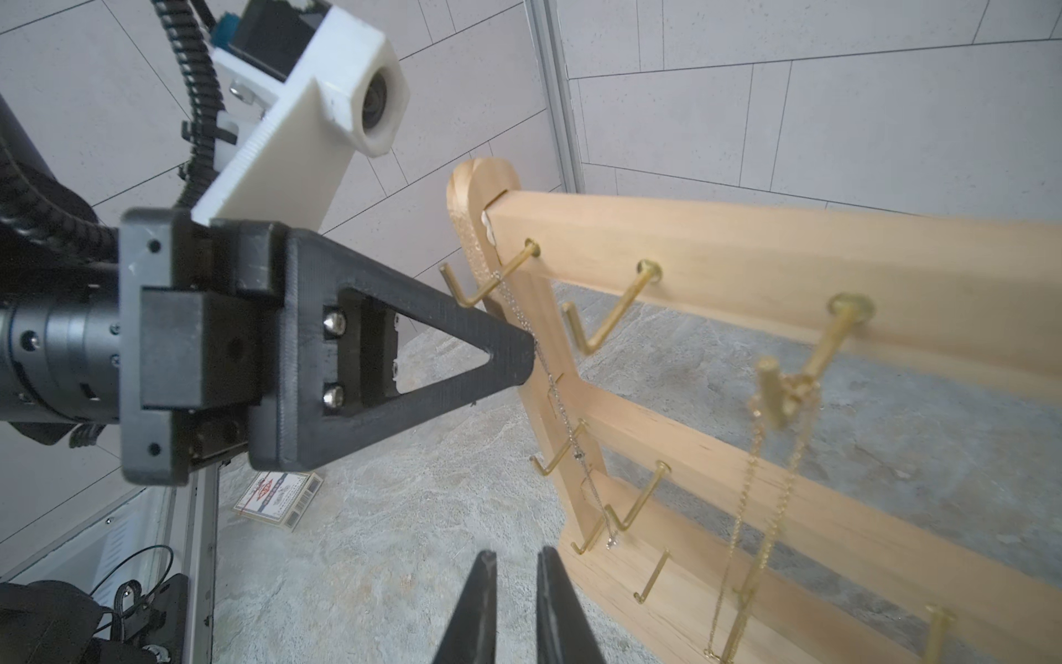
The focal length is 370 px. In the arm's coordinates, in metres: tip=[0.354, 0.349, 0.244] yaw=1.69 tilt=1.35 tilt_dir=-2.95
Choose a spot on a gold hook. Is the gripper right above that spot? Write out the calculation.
Gold hook: pixel (650, 273)
Where the gripper would land: below the picture
Gap right in the picture ≈ 0.047 m
Gap up in the picture ≈ 0.043 m
Picture right, in the arm's axes = (cos(yaw), sin(yaw)) = (cos(1.69), sin(1.69)) = (-0.119, 0.993)
Picture up, in the arm's axes = (-sin(yaw), cos(yaw)) = (-0.993, -0.119)
Move = gap right * picture right + gap up * picture up = 0.047 * (-0.119, 0.993) + 0.043 * (-0.993, -0.119) = (-0.048, 0.042) m
New position = tip + move = (0.354, 0.349) + (-0.048, 0.042) = (0.306, 0.391) m
Length of the move = sqrt((-0.048)^2 + 0.042^2) = 0.064 m
Lined up (within 0.02 m)? 0.064 >= 0.02, so no
